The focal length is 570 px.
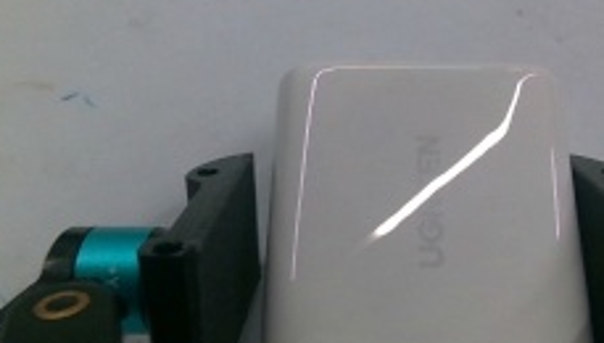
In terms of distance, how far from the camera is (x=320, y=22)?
0.417 ft

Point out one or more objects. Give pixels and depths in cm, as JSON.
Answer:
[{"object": "glossy white plug-in charger", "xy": [428, 233], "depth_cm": 7.5}]

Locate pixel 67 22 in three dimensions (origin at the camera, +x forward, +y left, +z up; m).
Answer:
(0.131, 0.051, 0.032)

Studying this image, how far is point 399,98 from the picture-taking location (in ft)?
0.272

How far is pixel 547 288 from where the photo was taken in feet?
0.237

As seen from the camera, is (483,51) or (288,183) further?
(483,51)

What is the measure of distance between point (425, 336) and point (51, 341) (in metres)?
0.043

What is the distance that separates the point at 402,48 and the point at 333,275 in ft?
0.214

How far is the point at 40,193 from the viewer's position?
0.375 feet

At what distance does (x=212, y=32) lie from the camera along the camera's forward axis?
0.419ft

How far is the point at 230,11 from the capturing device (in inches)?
5.11

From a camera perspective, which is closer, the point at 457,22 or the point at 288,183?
the point at 288,183

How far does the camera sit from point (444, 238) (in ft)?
0.246

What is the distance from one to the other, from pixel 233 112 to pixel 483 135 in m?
0.056

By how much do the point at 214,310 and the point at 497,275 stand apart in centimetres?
3.7

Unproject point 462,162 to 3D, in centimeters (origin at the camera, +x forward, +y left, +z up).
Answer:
(7.9, -2.3, 0.1)

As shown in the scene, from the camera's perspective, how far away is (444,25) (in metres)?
0.125
